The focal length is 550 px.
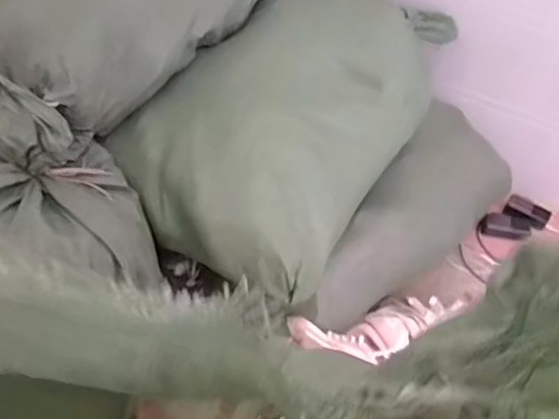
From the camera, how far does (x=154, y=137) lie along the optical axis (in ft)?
3.945

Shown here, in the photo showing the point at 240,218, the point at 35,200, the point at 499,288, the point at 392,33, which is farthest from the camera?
the point at 392,33

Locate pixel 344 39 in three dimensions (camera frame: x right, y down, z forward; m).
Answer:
(0.144, -0.375, 1.220)

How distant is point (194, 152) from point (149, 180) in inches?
4.86

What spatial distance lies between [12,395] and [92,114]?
792 mm

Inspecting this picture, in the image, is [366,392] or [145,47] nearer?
[366,392]

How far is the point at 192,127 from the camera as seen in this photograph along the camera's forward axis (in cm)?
116.3

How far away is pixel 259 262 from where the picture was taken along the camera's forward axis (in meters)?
1.037

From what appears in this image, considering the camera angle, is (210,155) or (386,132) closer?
(210,155)

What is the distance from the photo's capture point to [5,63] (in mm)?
1145

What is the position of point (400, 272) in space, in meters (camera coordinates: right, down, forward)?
(0.298, 0.153, 1.355)

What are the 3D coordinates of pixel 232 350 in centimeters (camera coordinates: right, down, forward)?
(-2.9, 8.6, 34.1)

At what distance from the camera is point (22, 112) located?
39.92 inches

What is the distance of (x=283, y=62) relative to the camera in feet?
3.956

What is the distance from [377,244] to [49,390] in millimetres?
961

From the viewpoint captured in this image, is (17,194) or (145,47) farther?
(145,47)

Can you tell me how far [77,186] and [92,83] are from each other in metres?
0.213

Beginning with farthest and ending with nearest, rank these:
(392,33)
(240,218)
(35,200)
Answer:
(392,33) > (240,218) > (35,200)

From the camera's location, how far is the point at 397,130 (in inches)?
53.23

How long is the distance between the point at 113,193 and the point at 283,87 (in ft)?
1.396

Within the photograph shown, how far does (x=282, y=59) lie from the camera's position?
1208 mm

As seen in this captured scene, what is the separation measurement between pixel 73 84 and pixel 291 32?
48.4cm

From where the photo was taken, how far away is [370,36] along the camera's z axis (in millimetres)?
1241
